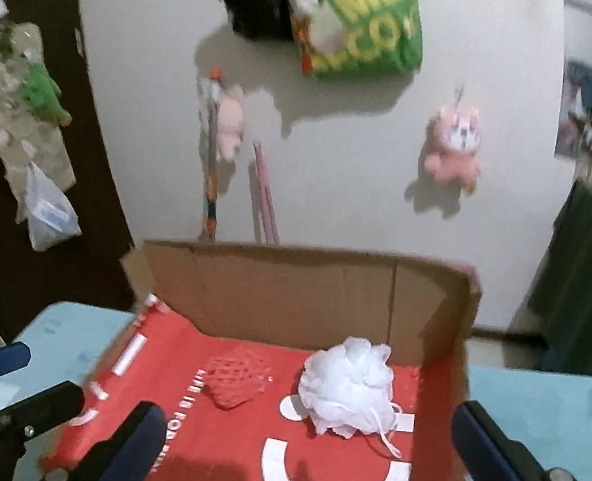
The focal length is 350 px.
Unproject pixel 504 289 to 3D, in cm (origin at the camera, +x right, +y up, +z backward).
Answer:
(79.4, -15.7, -113.7)

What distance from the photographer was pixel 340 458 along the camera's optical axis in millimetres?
266

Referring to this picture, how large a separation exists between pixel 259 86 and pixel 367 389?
1043mm

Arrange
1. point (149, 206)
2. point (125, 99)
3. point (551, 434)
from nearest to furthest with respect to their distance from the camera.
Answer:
point (551, 434) → point (125, 99) → point (149, 206)

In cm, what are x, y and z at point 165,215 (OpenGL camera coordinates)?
(-58.4, 12.8, -147.8)

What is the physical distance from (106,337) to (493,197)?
1.115 m

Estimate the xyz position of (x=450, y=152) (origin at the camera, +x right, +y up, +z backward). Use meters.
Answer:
(0.433, 0.268, -0.901)

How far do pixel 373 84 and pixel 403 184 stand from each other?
344 millimetres

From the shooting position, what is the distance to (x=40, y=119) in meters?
0.982

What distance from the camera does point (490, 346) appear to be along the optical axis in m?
1.248

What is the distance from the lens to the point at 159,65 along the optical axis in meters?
1.124

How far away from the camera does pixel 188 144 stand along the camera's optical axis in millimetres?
1263

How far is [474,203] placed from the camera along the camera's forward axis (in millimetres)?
1035

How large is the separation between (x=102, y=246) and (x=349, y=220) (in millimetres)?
1093

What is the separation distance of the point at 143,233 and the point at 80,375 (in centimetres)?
129.2

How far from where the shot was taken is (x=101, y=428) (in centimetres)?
27.9

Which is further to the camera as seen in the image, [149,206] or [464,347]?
[149,206]

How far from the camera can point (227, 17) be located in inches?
38.23

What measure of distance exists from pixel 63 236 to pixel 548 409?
1401mm

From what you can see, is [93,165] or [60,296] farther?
[93,165]

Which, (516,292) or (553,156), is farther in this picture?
(516,292)

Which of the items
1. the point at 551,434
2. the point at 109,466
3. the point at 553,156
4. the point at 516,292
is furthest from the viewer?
the point at 516,292

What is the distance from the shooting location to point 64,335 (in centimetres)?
46.1
